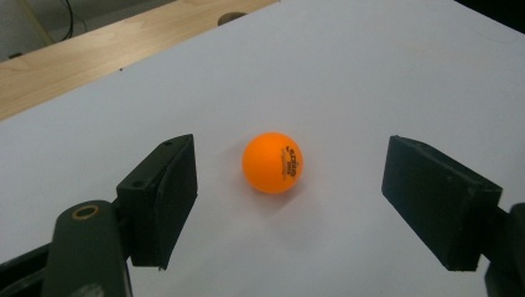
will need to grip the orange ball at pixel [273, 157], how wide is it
4 centimetres.
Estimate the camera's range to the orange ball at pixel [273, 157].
16 centimetres.
